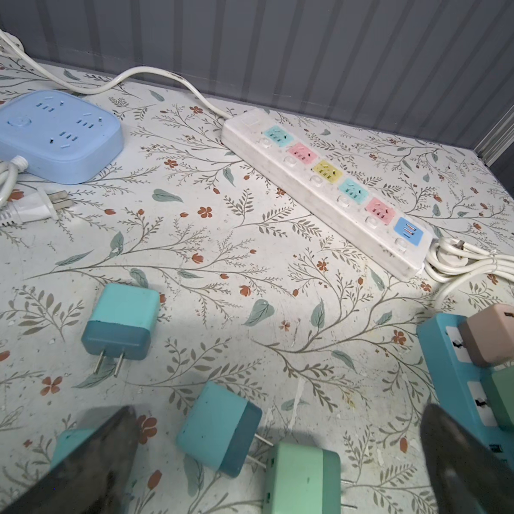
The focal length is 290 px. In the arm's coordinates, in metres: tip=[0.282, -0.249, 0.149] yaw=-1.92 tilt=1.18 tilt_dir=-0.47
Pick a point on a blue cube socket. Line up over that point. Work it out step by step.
Blue cube socket: pixel (214, 437)
Going straight down, the gripper lands at: (224, 466)
Error right in the picture: about -0.007 m
Error up in the picture: about 0.013 m
Picture right, in the arm's axes = (cos(yaw), sin(yaw)) = (cos(-1.92), sin(-1.92)) = (-0.342, -0.940)
Picture up, in the arm's axes = (-sin(yaw), cos(yaw)) = (0.940, -0.342)
Move = error right * picture right + error up * picture up = -0.007 * (-0.342, -0.940) + 0.013 * (0.940, -0.342) = (0.015, 0.002) m
New position = tip + move = (0.282, -0.249) + (0.015, 0.002) = (0.297, -0.247) m
Distance to move = sqrt(0.015^2 + 0.002^2) = 0.015 m
Lined up already (within 0.02 m)? 0.015 < 0.02, so yes
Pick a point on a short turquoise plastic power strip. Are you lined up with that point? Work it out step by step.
Short turquoise plastic power strip: pixel (456, 375)
Going straight down, the gripper lands at: (224, 466)
Error right in the picture: about 0.207 m
Error up in the picture: about 0.068 m
Picture right, in the arm's axes = (cos(yaw), sin(yaw)) = (cos(-1.92), sin(-1.92)) = (-0.342, -0.940)
Picture up, in the arm's axes = (-sin(yaw), cos(yaw)) = (0.940, -0.342)
Move = error right * picture right + error up * picture up = 0.207 * (-0.342, -0.940) + 0.068 * (0.940, -0.342) = (-0.007, -0.218) m
New position = tip + move = (0.282, -0.249) + (-0.007, -0.218) = (0.275, -0.467) m
Distance to move = sqrt((-0.007)^2 + (-0.218)^2) = 0.218 m
Lined up (within 0.02 m)? 0.218 >= 0.02, so no
